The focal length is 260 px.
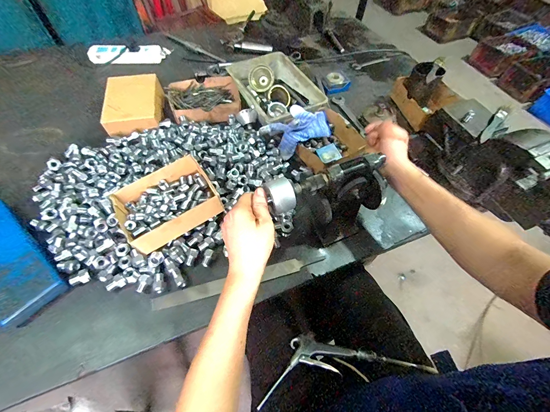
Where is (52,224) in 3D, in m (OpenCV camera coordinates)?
(-0.408, 0.033, 0.482)

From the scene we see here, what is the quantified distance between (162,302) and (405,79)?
79.4cm

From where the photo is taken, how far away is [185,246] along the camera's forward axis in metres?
0.472

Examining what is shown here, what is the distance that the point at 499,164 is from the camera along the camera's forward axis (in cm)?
50.9

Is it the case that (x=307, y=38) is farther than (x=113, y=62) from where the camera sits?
Yes

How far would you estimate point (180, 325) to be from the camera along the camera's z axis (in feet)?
1.366

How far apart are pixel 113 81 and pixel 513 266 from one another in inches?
33.97

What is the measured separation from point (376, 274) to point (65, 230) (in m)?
1.084

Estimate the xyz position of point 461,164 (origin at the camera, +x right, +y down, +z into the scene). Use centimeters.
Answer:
(40.9, -9.2, 57.6)

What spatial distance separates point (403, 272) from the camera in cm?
112.4

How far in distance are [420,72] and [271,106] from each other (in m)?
0.402

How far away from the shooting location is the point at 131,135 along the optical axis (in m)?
0.595

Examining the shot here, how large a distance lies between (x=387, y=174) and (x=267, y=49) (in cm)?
65.3

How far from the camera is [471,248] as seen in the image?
0.385 m

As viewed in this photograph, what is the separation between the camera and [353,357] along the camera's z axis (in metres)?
0.506

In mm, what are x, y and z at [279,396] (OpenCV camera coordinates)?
(8, 344, 474)

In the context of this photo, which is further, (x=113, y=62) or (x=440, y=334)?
(x=440, y=334)

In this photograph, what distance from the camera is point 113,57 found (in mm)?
800

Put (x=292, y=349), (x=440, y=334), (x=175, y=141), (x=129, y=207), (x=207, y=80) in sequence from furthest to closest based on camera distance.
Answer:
(x=440, y=334) > (x=207, y=80) > (x=175, y=141) > (x=292, y=349) > (x=129, y=207)

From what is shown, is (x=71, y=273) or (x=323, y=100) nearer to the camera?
(x=71, y=273)

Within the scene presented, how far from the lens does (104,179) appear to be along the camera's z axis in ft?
1.723

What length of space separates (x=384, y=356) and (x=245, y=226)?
40.1cm

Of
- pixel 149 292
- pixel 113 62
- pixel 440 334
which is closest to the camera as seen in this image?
pixel 149 292
